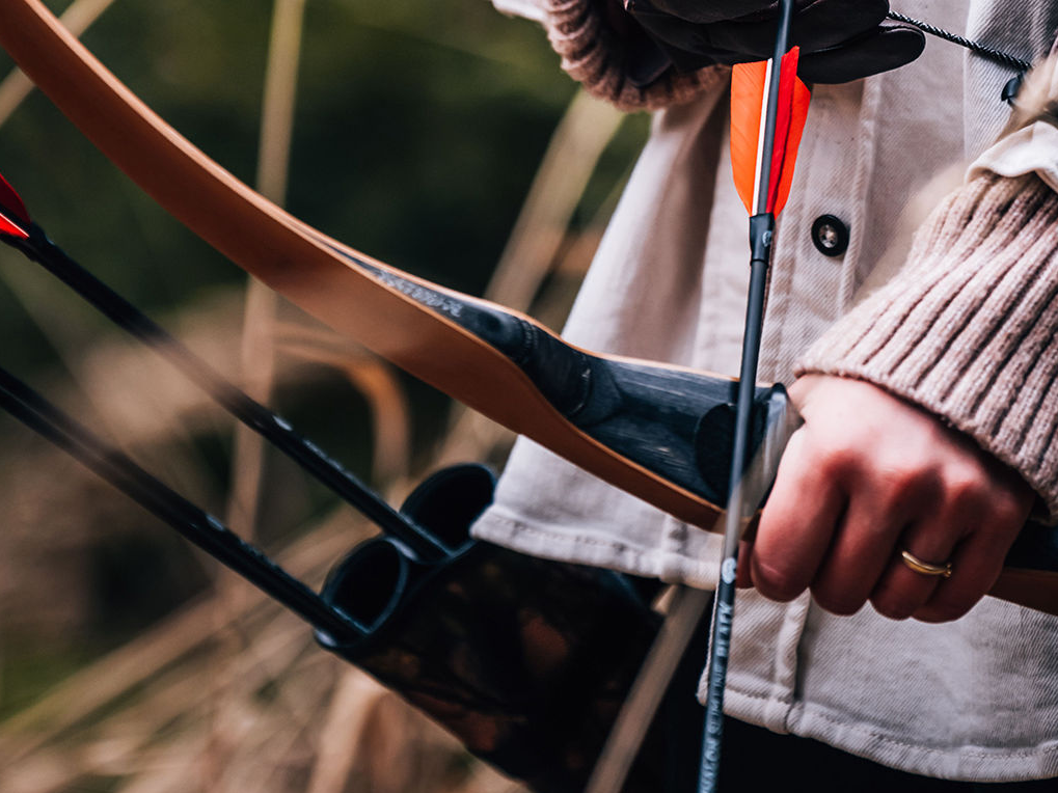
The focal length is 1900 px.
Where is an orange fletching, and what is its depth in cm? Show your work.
Location: (751, 128)
Edges: (769, 63), (771, 212)
Apparent size = sqrt((771 - 769)**2 + (212 - 63)**2) = 149 px
Physical size ~ 5.4 cm
Depth = focal length * physical size / apparent size = 1900 * 5.4 / 149 = 68.9 cm
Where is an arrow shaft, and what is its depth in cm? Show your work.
Location: (224, 392)
Edges: (25, 237), (436, 551)
Apparent size = sqrt((436 - 25)**2 + (551 - 237)**2) = 517 px
Physical size ~ 19.4 cm
Depth = focal length * physical size / apparent size = 1900 * 19.4 / 517 = 71.3 cm
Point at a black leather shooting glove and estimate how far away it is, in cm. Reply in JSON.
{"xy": [748, 1], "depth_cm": 67.3}
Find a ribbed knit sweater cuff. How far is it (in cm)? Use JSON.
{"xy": [1008, 328], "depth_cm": 63.9}
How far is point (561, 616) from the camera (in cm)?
86.1
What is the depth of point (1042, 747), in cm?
73.9
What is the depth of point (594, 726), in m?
0.89
